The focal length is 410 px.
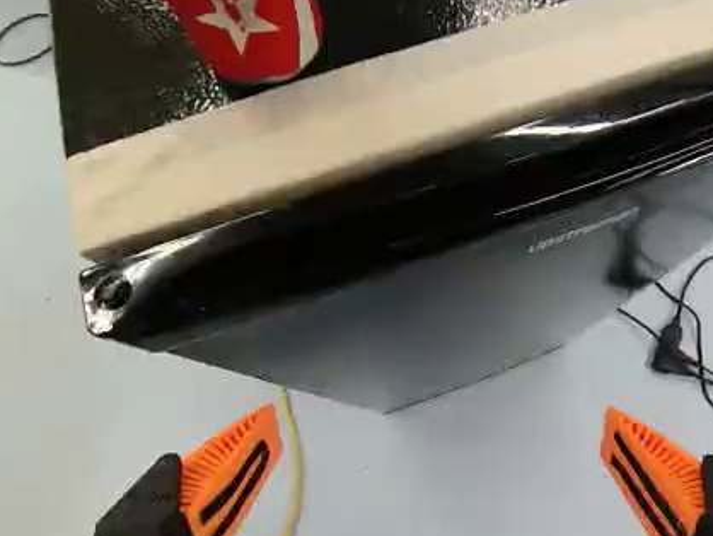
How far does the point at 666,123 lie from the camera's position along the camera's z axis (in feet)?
0.62

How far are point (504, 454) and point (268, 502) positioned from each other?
524 mm

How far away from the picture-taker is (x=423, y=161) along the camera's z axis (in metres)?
0.19

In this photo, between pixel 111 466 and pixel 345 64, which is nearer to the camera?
pixel 345 64

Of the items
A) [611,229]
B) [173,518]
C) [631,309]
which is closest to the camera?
[173,518]

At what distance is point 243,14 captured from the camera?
186mm

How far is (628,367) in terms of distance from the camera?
0.84m

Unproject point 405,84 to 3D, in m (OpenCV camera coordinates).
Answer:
(0.024, -0.084, 0.205)

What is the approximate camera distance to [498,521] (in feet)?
2.50

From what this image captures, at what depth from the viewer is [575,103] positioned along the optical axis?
0.617 ft

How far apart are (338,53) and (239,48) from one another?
0.155 feet

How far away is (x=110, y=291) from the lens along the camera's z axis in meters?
0.20

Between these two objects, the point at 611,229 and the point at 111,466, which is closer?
the point at 611,229

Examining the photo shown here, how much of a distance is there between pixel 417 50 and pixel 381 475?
841 millimetres

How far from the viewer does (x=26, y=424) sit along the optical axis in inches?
41.01

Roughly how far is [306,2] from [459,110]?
0.257ft

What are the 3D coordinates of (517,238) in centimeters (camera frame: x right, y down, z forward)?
(8.7, -1.7, 21.4)

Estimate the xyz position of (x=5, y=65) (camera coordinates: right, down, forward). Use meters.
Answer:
(-1.029, -0.589, 1.511)

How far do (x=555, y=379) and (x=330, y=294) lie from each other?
2.747ft

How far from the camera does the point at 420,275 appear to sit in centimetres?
22.3

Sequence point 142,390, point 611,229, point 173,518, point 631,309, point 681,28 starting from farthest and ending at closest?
point 142,390 → point 631,309 → point 611,229 → point 681,28 → point 173,518

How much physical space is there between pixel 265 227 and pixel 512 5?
0.17m
